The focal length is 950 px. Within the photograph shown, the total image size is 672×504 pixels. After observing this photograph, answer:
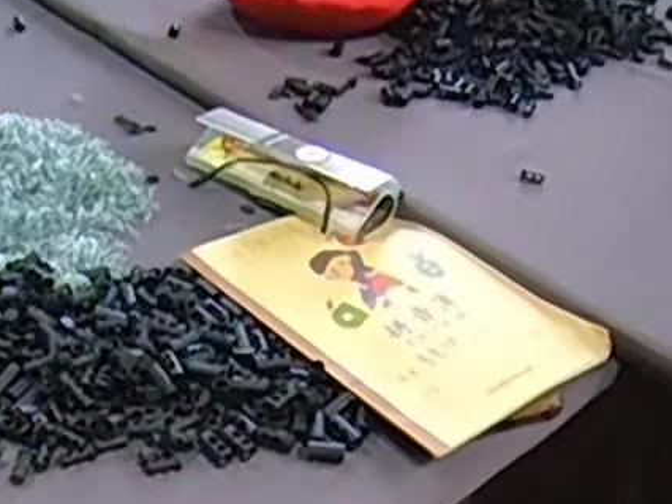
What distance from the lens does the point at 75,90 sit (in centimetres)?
78.0

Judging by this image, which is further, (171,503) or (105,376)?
(105,376)

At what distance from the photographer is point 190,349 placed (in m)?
0.493

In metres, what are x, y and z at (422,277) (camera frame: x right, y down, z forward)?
(0.052, 0.015, 0.569)

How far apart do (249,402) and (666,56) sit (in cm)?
63.0

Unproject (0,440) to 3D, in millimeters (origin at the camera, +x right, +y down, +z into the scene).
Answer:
(-158, 89, 440)

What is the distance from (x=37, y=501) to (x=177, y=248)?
202mm

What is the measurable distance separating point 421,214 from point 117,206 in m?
0.201

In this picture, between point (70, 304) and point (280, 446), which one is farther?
point (70, 304)

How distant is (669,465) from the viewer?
529 millimetres

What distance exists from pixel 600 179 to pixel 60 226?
0.425 metres

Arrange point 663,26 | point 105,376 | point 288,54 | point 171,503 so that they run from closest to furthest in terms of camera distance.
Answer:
point 171,503
point 105,376
point 288,54
point 663,26

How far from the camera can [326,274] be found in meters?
0.569

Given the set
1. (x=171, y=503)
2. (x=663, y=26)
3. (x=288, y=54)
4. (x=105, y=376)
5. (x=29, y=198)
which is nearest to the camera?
(x=171, y=503)

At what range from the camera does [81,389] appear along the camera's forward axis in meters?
0.465

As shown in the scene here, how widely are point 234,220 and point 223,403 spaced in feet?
0.615

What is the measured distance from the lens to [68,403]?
0.459 m

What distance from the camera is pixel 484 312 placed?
554 millimetres

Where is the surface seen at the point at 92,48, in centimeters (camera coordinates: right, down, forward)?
(-21.8, -18.3, 84.1)

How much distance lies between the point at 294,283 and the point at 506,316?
0.124 metres

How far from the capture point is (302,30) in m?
0.859

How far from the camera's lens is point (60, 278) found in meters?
0.528

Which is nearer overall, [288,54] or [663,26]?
[288,54]
